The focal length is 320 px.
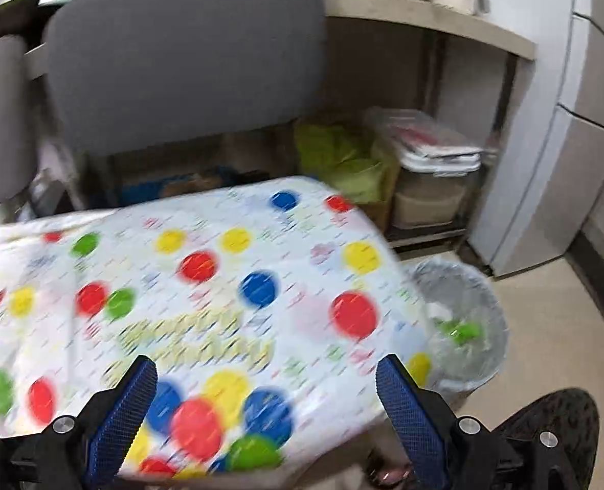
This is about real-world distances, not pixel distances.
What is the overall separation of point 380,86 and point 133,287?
0.99 m

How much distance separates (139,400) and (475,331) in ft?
2.09

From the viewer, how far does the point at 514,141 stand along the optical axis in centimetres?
72.5

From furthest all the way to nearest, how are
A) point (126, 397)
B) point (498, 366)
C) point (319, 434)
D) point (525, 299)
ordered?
point (525, 299) → point (498, 366) → point (319, 434) → point (126, 397)

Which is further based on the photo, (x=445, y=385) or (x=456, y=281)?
(x=456, y=281)

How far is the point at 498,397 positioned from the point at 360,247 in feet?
2.19

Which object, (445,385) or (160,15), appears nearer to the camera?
(160,15)

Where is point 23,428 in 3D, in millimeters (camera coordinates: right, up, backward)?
(-261, -170, -171)

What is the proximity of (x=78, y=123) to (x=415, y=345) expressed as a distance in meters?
0.50

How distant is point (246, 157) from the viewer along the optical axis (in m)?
1.03

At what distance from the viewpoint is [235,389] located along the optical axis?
228mm

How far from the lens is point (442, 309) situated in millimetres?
633

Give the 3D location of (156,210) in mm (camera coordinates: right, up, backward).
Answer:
(-207, 53, -417)

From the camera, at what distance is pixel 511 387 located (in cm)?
65.2

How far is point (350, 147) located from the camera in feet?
2.87

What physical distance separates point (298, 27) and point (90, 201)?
95.8cm

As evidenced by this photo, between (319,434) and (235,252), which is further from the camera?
(235,252)

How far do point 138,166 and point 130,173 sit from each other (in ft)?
0.13

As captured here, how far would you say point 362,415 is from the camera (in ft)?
0.72

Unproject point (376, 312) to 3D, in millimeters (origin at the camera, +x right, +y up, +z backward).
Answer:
(68, -60, -278)

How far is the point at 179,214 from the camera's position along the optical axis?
0.41 m

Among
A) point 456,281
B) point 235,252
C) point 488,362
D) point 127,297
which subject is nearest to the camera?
point 127,297

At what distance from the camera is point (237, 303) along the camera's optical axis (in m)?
0.29
